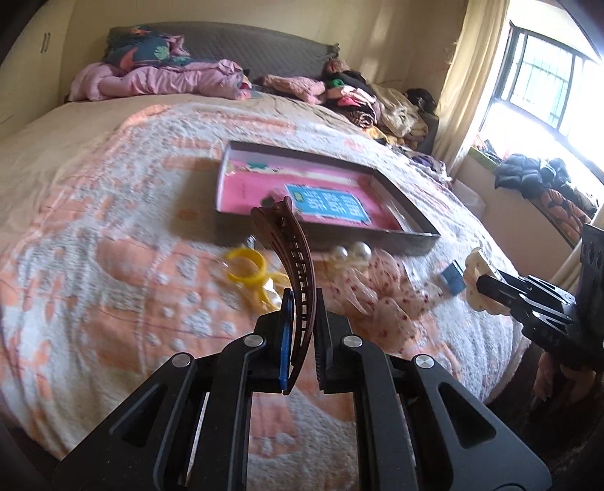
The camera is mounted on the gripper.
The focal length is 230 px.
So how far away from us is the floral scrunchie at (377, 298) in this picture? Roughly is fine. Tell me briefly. Roughly 20 centimetres from the viewpoint.
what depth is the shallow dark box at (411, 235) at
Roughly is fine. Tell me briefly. Somewhere near 27 centimetres.
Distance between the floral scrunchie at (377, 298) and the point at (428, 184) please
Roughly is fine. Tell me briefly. My estimate is 62 centimetres.
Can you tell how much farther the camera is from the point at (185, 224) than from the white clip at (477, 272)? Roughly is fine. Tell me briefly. Depth difference is 6 centimetres.
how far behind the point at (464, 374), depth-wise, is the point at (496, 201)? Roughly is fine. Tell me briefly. Around 107 centimetres deeper.
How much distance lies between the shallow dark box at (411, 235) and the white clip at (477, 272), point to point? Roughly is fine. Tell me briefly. 11 centimetres or so.
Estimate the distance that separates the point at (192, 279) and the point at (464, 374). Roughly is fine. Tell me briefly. It comes to 30 centimetres.
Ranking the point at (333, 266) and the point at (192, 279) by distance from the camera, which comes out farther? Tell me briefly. The point at (333, 266) is further away.
